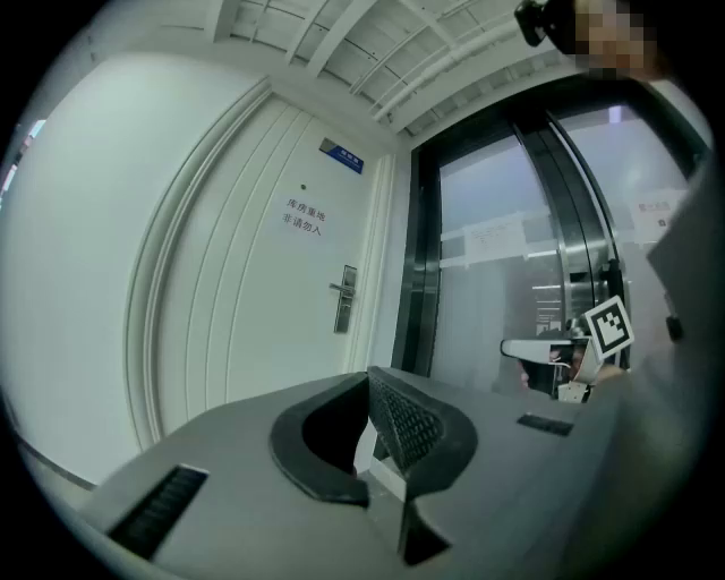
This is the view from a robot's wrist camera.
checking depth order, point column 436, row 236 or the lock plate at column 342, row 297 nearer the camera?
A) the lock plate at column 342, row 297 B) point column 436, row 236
A) the lock plate at column 342, row 297
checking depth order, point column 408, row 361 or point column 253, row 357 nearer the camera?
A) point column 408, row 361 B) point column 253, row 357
B) point column 253, row 357
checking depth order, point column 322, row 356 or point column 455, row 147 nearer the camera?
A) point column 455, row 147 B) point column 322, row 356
B) point column 322, row 356
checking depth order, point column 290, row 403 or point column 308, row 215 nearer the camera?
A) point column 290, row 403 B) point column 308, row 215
A) point column 290, row 403
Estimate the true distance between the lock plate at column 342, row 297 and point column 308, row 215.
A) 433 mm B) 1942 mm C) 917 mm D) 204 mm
A) 433 mm
